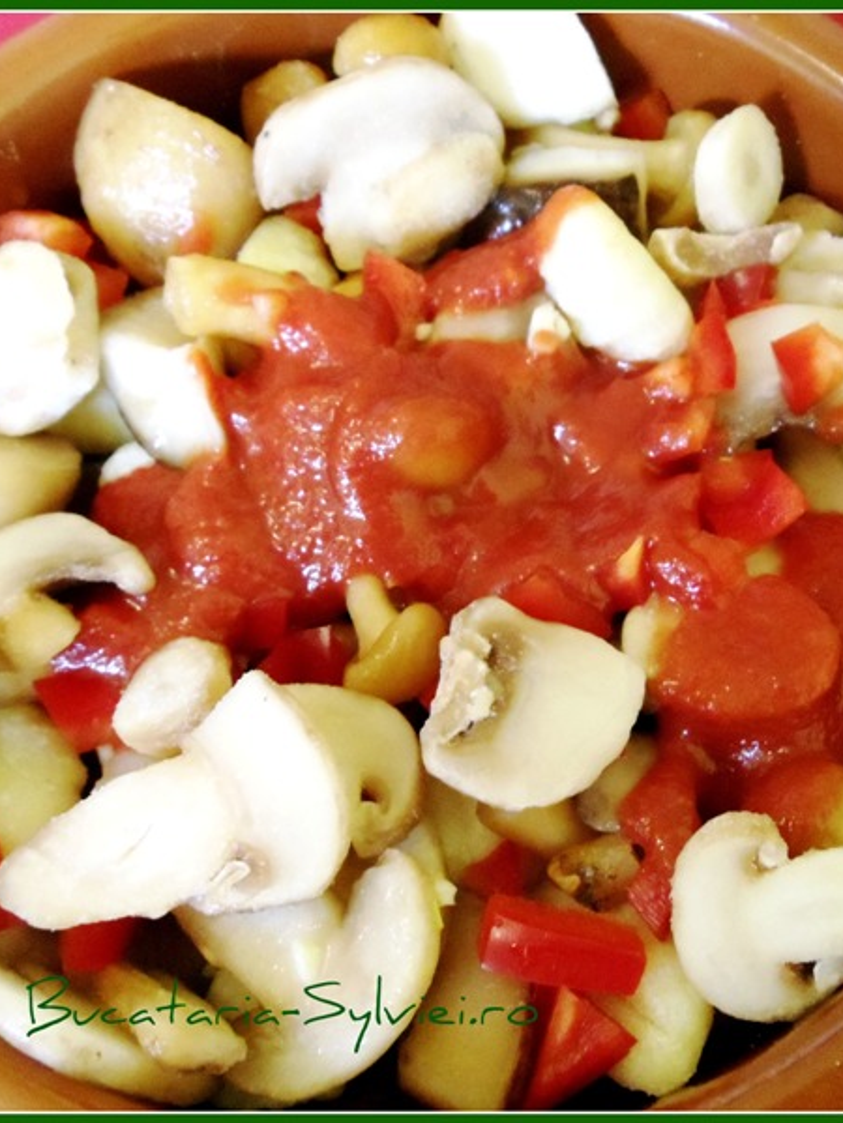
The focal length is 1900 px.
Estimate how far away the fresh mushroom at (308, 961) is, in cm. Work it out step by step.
Edge pixels: (209, 997), (443, 929)
Physical span ≈ 4.1 cm
Span in pixels = √((443 − 209)² + (997 − 929)²) = 244 px
Distance from the camera = focal length × physical span ÷ span in pixels = 1900 × 4.1 ÷ 244 = 31.9 cm
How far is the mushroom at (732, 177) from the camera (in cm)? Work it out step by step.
Edge pixels: (737, 106), (737, 233)
Physical span ≈ 2.4 cm
Span in pixels = 233 − 106 = 127 px
Distance from the camera = focal length × physical span ÷ span in pixels = 1900 × 2.4 ÷ 127 = 35.9 cm
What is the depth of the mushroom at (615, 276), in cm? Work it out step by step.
Edge pixels: (553, 196), (678, 355)
Physical span ≈ 3.8 cm
Span in pixels = √((678 − 553)² + (355 − 196)²) = 202 px
Distance from the camera = focal length × physical span ÷ span in pixels = 1900 × 3.8 ÷ 202 = 35.7 cm
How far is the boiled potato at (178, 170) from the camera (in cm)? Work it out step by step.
Edge pixels: (148, 91), (148, 285)
Physical span ≈ 3.8 cm
Span in pixels = 285 − 91 = 194 px
Distance from the camera = focal length × physical span ÷ span in pixels = 1900 × 3.8 ÷ 194 = 37.2 cm
